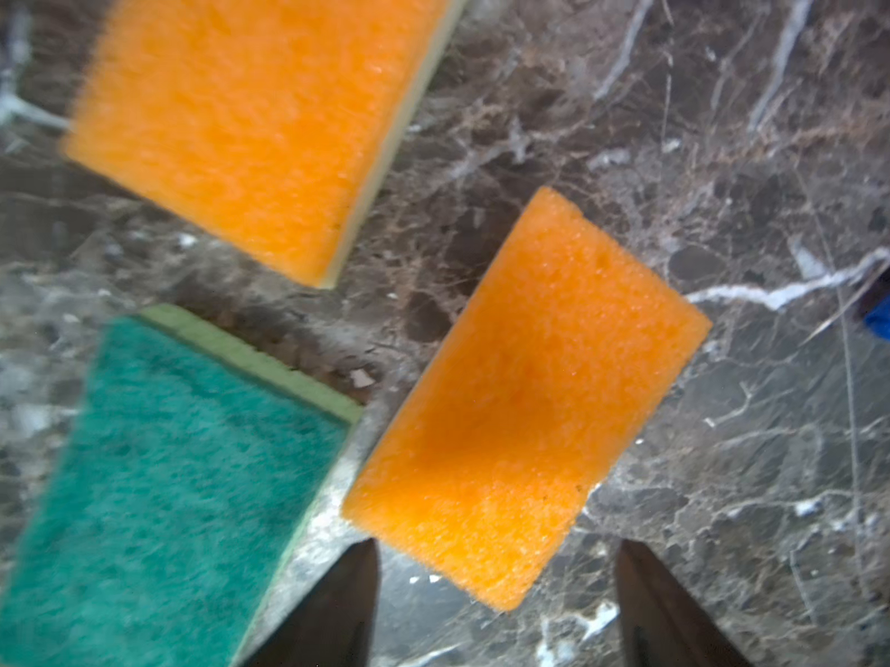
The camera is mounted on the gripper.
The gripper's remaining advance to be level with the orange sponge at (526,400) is 34 mm.
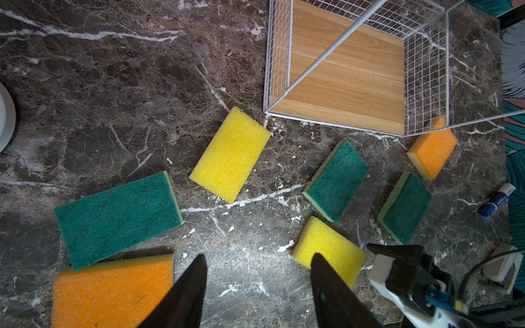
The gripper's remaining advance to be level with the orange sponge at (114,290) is 66 mm.
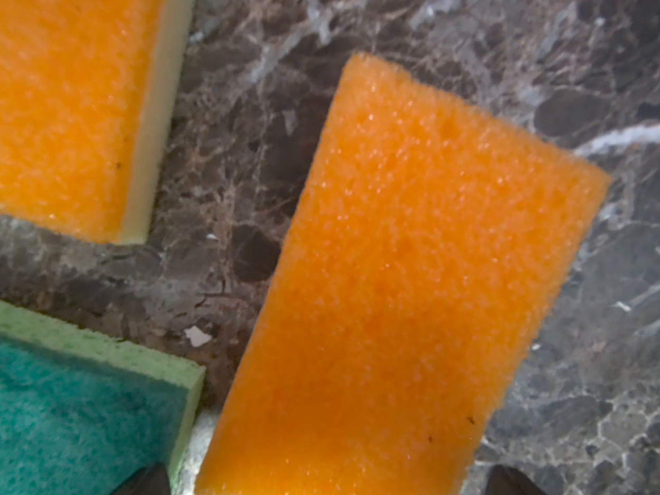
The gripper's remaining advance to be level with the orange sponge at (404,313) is 11 mm.
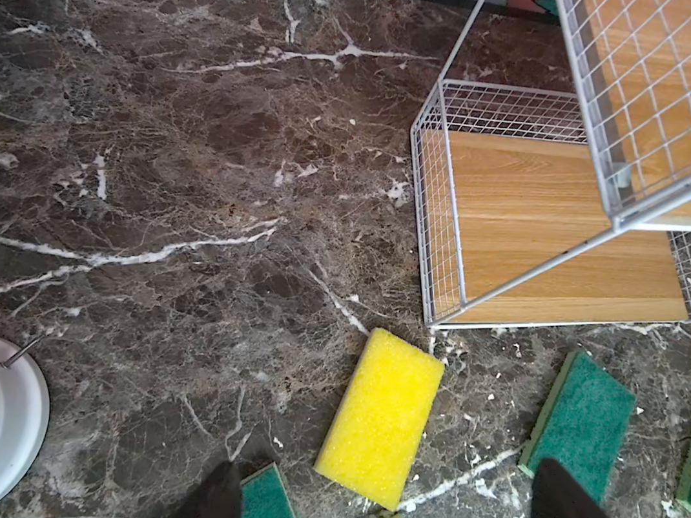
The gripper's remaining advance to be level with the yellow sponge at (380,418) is 192 mm.
